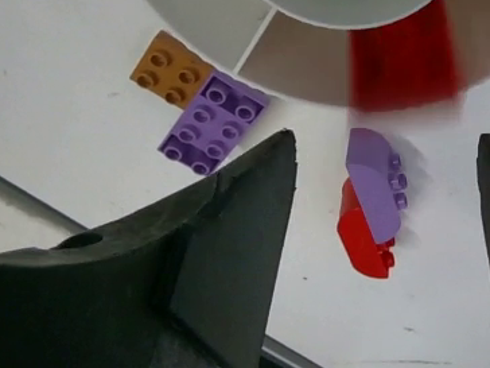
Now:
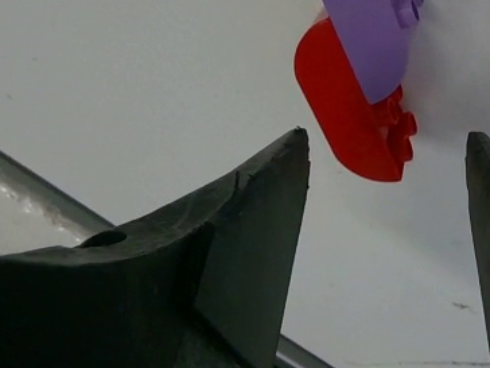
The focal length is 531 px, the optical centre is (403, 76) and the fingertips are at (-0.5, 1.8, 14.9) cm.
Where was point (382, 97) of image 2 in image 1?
[383, 241]
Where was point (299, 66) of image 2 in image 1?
[339, 227]
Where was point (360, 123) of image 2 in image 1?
[369, 251]
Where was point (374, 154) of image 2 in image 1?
[375, 265]
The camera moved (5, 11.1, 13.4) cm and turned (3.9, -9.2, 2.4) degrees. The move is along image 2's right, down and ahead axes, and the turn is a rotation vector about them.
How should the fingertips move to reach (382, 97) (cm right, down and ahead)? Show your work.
In image 1: (383, 241)
Lens distortion: small
Without the rotation = (383, 241) rotated by (-3.9, 9.2, -2.4) degrees = (477, 282)
Shift in y = 282 − 97 = 185 px
Pixels from centre = 282 − 76 = 206 px
Depth = (focal length × move down − pixels from centre × move ahead) / shift = (531 × 11.1 − 206 × 13.4) / 185 = (5894.1 − 2760.4) / 185 = 3133.7 / 185 = 16.9 cm
Right of the camera = (x − centre x) × depth / focal length = (382 − 403) × 16.9 / 531 = -0.7 cm
Down from the camera = (y − centre y) × depth / focal length = (97 − 76) × 16.9 / 531 = 0.7 cm
Offset = (right, down, depth) − fingertips = (-0.7, 0.7, 16.9) − (-0.5, 1.8, 14.9) = (-0.2, -1.1, 2.0) cm
Between the fingers? no
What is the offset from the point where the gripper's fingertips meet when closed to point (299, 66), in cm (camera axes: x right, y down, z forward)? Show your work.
In image 1: (339, 227)
Lens distortion: small
Without the rotation = (339, 227) rotated by (-3.9, 9.2, -2.4) degrees = (431, 267)
Shift in y = 267 − 66 = 201 px
Pixels from centre = 267 − 76 = 191 px
Depth = (focal length × move down − pixels from centre × move ahead) / shift = (531 × 11.1 − 191 × 13.4) / 201 = (5894.1 − 2559.4) / 201 = 3334.7 / 201 = 16.6 cm
Right of the camera = (x − centre x) × depth / focal length = (299 − 403) × 16.6 / 531 = -3.3 cm
Down from the camera = (y − centre y) × depth / focal length = (66 − 76) × 16.6 / 531 = -0.3 cm
Offset = (right, down, depth) − fingertips = (-3.3, -0.3, 16.6) − (-0.5, 1.8, 14.9) = (-2.8, -2.1, 1.7) cm
Between the fingers? no
